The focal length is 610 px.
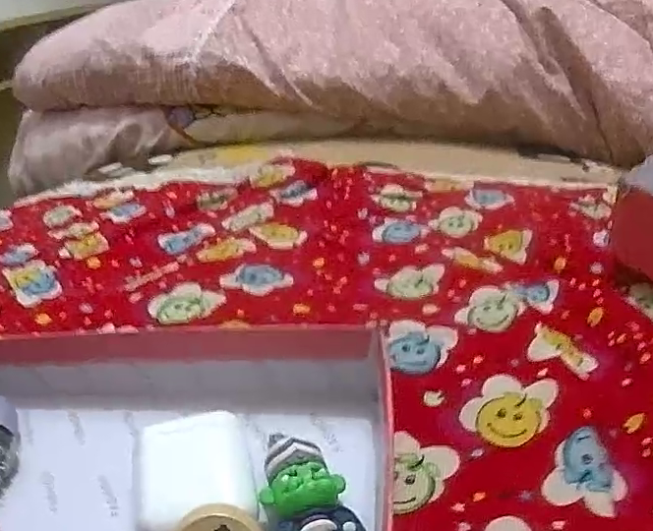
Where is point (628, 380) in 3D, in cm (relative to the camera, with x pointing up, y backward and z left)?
(-4.3, -24.7, -13.9)

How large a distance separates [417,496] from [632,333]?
0.519ft

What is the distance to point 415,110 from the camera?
2.153 ft

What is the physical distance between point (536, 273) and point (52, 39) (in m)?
0.752

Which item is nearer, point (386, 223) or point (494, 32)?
point (386, 223)

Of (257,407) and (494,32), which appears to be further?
(494,32)

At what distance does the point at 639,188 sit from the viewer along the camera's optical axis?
31.3 cm

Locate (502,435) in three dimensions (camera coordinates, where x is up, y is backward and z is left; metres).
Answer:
(-0.061, -0.220, -0.069)

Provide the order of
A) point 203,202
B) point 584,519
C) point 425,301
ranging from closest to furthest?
point 584,519 → point 425,301 → point 203,202

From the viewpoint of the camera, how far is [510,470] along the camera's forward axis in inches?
8.05

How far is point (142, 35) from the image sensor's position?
0.736 metres

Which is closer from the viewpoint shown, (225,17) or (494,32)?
(494,32)

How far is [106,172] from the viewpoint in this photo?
28.40 inches

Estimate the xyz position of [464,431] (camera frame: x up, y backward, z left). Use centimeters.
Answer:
(-6.1, -22.5, -5.5)

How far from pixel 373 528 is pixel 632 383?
0.142 m

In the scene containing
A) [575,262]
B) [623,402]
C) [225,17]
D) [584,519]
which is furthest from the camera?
[225,17]

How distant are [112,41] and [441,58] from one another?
0.412m

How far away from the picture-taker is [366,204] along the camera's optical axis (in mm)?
448

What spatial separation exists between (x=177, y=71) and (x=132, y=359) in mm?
543

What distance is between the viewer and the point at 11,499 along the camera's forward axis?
203mm

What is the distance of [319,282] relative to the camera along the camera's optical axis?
0.347 metres

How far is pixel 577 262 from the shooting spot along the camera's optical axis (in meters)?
0.367

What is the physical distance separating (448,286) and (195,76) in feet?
1.606
